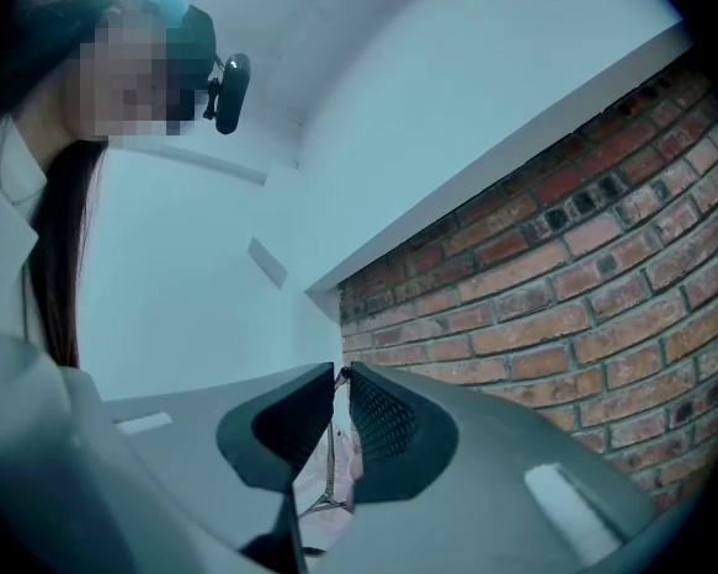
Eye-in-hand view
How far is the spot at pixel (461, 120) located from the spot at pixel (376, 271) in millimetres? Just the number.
480

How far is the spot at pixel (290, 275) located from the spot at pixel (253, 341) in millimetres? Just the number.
294

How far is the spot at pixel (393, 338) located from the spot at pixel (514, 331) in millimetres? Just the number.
309

